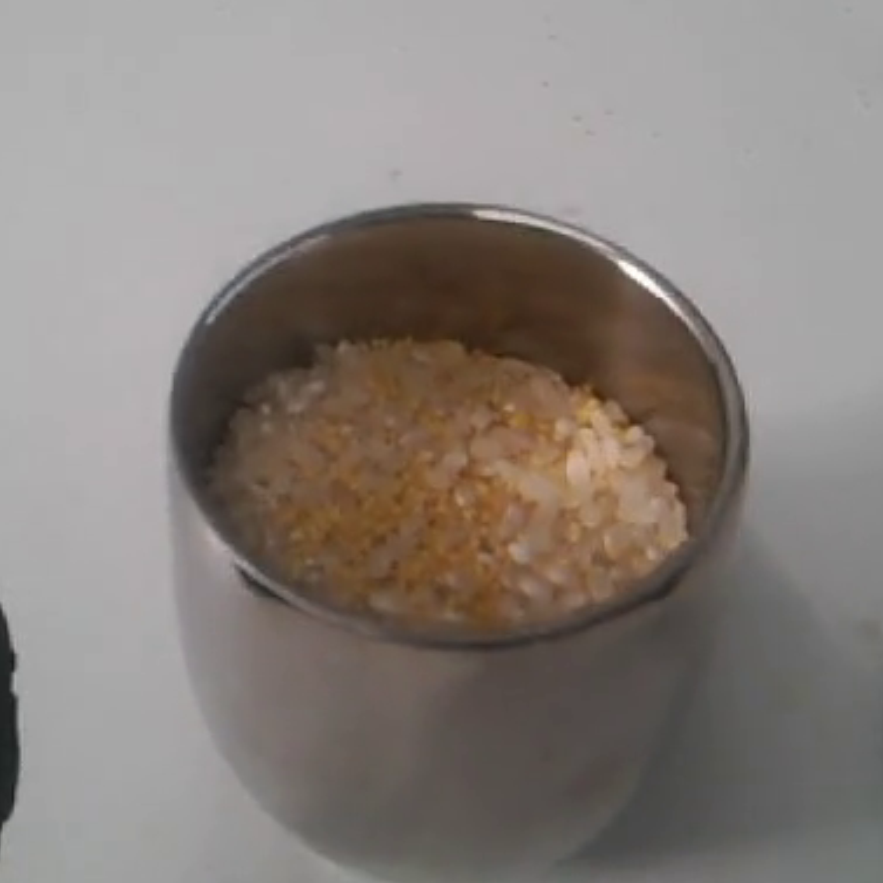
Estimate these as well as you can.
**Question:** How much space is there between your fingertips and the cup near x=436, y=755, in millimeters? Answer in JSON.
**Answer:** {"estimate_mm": 11}

